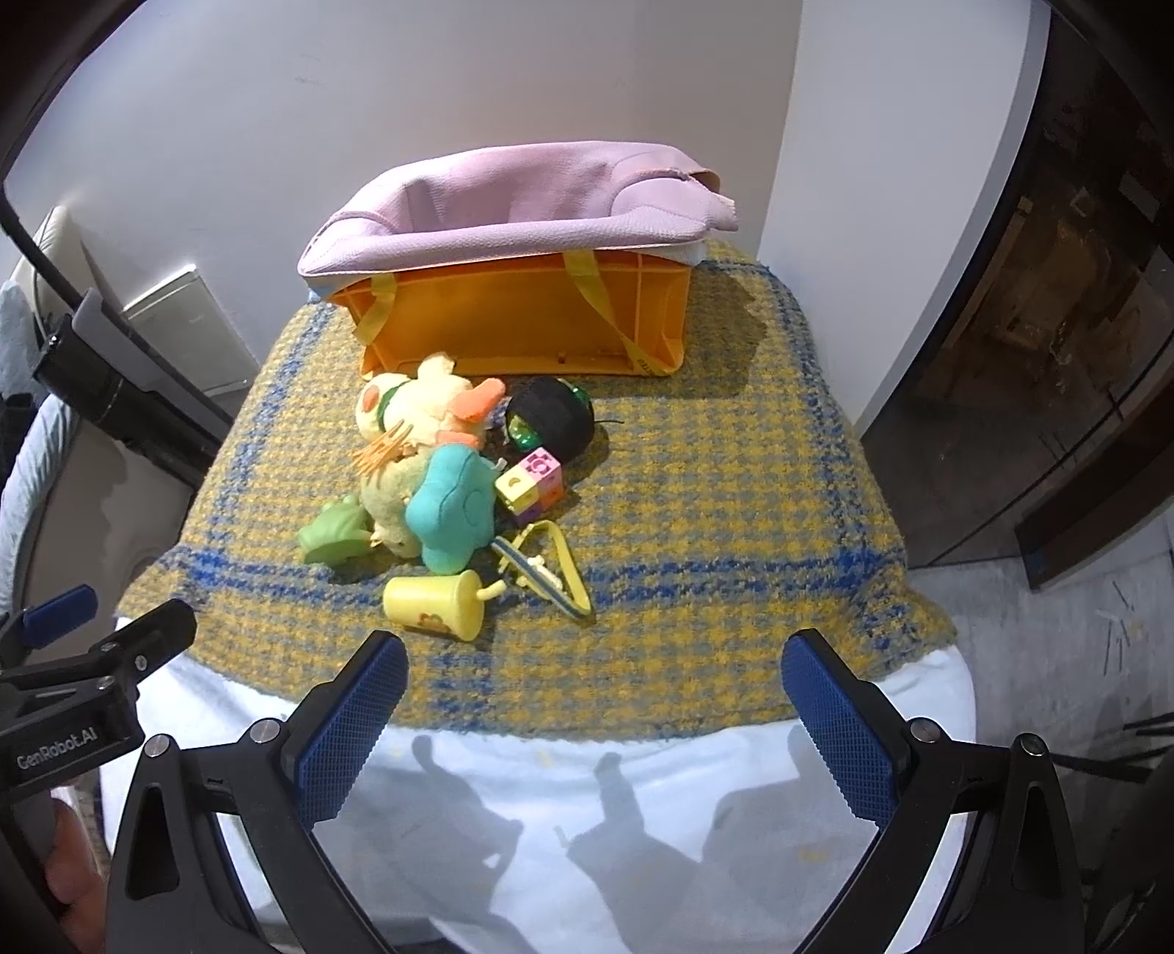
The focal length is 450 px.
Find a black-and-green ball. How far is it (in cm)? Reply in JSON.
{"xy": [551, 423], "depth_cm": 28.2}
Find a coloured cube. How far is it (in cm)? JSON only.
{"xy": [533, 485], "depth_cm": 27.4}
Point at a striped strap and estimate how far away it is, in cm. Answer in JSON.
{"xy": [547, 573], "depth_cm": 27.8}
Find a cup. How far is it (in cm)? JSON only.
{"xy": [434, 606], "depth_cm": 24.0}
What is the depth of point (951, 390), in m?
0.290
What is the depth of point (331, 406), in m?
0.338
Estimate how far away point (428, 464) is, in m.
0.251
